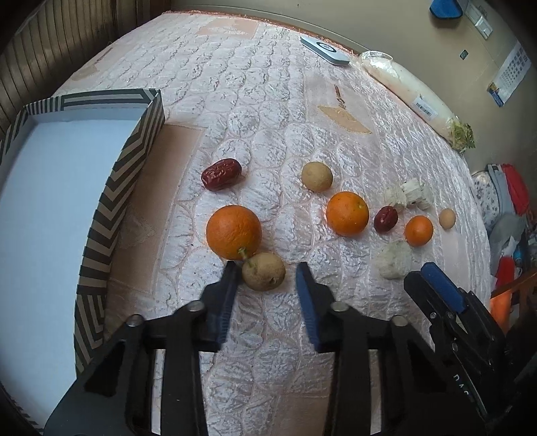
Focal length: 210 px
(1) If I pad the canvas so the striped box at 134,161 ends up centred, which side needs no padding, right or left?
Solution: right
(2) If this photo were printed on thin paper and viewed from the printed side, on which side would the striped box at 134,161 be: right or left?
Solution: left
